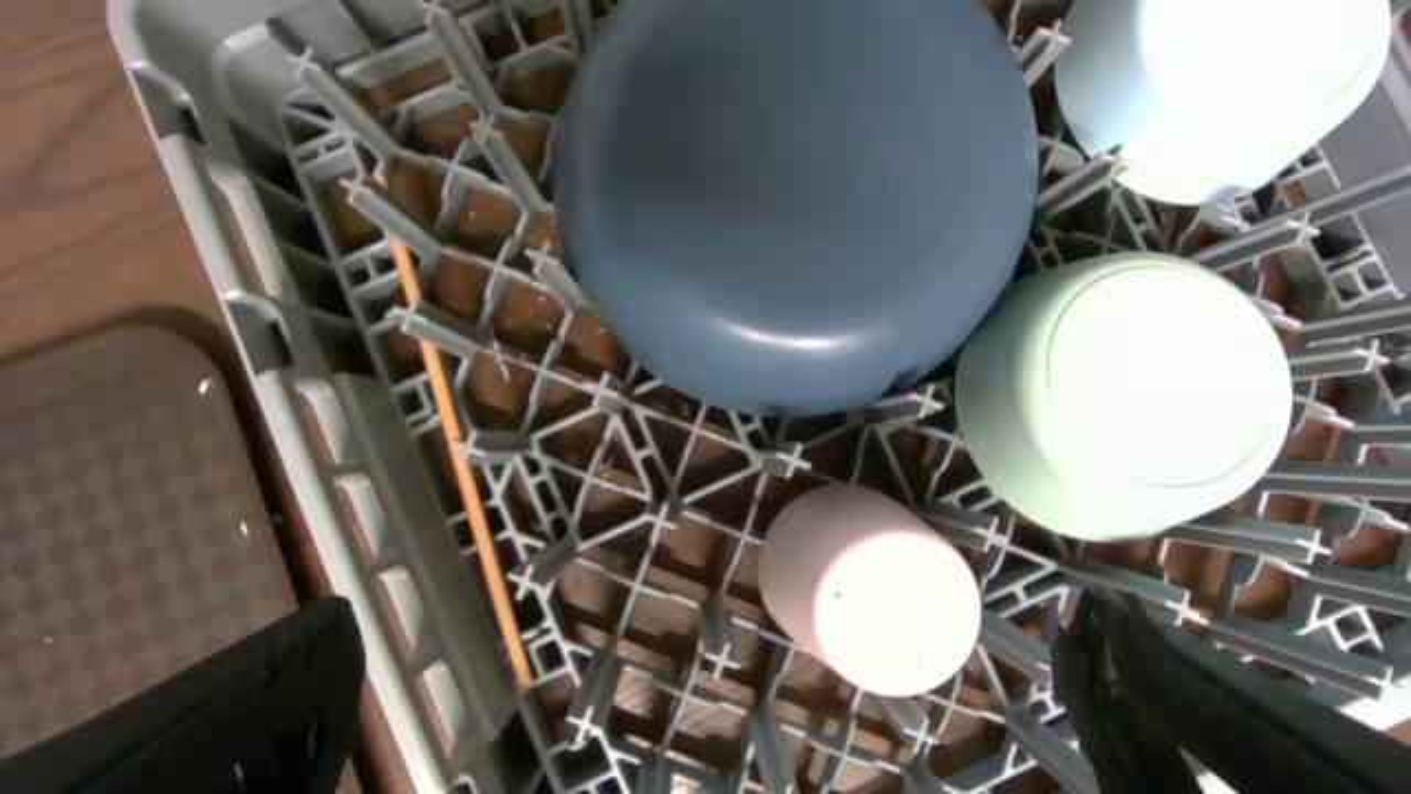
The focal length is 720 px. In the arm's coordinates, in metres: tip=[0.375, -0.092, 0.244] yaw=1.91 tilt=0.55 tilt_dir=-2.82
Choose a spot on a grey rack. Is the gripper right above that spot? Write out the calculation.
Grey rack: pixel (640, 481)
Going straight down, the gripper lands at: (695, 529)
Gap right in the image ≈ -0.026 m
Gap up in the image ≈ 0.022 m
Image right, in the arm's axes = (cos(yaw), sin(yaw)) = (cos(1.91), sin(1.91)) = (-0.333, 0.943)
Image up, in the arm's axes = (-sin(yaw), cos(yaw)) = (-0.943, -0.333)
Move = gap right · image right + gap up · image up = -0.026 · (-0.333, 0.943) + 0.022 · (-0.943, -0.333) = (-0.012, -0.032) m
Goal = tip + move = (0.375, -0.092) + (-0.012, -0.032) = (0.363, -0.124) m
Length of the move = √((-0.012)² + (-0.032)²) = 0.034 m
Lined up (within 0.02 m)? 0.034 ≥ 0.02, so no
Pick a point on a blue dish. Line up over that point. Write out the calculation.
Blue dish: pixel (796, 155)
Going straight down, the gripper lands at: (695, 529)
Gap right in the image ≈ 0.034 m
Gap up in the image ≈ 0.138 m
Image right, in the arm's axes = (cos(yaw), sin(yaw)) = (cos(1.91), sin(1.91)) = (-0.333, 0.943)
Image up, in the arm's axes = (-sin(yaw), cos(yaw)) = (-0.943, -0.333)
Move = gap right · image right + gap up · image up = 0.034 · (-0.333, 0.943) + 0.138 · (-0.943, -0.333) = (-0.141, -0.014) m
Goal = tip + move = (0.375, -0.092) + (-0.141, -0.014) = (0.234, -0.106) m
Length of the move = √((-0.141)² + (-0.014)²) = 0.142 m
Lined up before the move (within 0.02 m)? 0.142 ≥ 0.02, so no
